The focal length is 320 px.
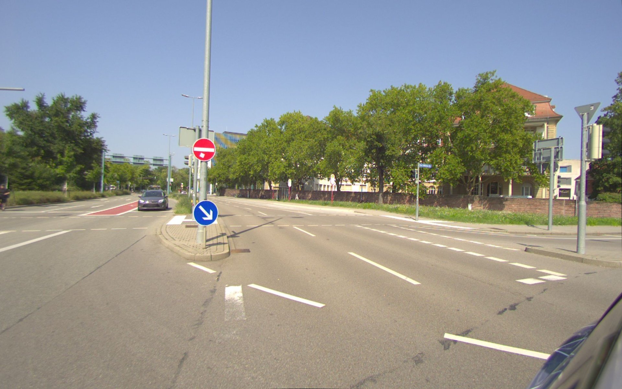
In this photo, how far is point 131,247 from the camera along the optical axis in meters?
8.28

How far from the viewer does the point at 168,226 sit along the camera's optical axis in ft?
39.3

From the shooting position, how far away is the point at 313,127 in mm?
56404

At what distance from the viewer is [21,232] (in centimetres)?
1104

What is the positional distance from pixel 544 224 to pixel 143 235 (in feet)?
77.1

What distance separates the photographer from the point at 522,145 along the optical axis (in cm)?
4328

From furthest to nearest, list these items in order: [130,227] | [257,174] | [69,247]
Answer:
[257,174], [130,227], [69,247]

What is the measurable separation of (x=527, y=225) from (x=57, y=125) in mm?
70713

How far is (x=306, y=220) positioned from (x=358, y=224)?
9.46 ft

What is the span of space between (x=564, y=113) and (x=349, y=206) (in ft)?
141

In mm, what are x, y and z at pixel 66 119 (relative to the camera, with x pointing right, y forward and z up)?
(-46112, 61810, 13195)

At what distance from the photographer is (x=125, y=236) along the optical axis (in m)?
10.2

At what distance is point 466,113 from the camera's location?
50629 mm

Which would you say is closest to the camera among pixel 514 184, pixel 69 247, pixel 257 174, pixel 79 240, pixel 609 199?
pixel 69 247

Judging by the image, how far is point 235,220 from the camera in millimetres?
15725

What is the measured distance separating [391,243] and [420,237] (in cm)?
192

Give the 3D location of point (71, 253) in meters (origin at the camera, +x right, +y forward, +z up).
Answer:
(-5.47, 7.46, -1.41)

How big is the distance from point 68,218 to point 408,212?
21177 mm

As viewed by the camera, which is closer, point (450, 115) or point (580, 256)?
point (580, 256)

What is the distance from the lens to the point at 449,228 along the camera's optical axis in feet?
50.5

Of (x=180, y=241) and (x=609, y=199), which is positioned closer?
(x=180, y=241)

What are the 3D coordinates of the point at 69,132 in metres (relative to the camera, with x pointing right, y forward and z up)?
(-43.76, 59.37, 10.37)

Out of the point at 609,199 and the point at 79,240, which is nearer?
the point at 79,240
